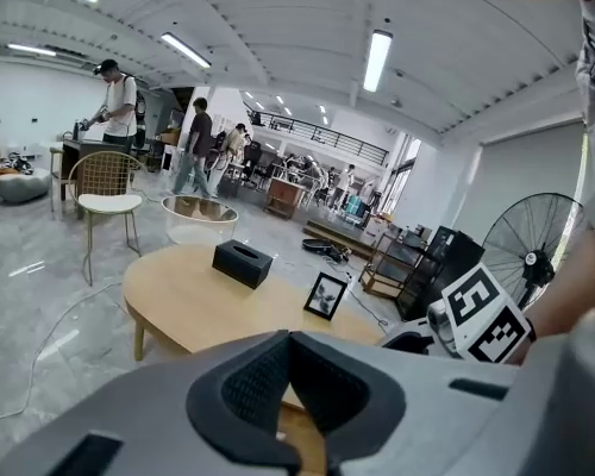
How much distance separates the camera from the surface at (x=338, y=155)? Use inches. The depth is 187.7 in.
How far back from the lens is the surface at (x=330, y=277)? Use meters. The camera is 0.661 m from the surface at (x=330, y=277).
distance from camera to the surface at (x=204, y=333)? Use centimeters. Looks like 39.8 cm.
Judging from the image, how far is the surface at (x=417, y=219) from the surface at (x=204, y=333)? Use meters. 3.792 m
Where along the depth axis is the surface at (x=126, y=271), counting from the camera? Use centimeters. Its depth is about 44.5 cm.
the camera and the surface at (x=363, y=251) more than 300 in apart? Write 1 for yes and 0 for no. 0
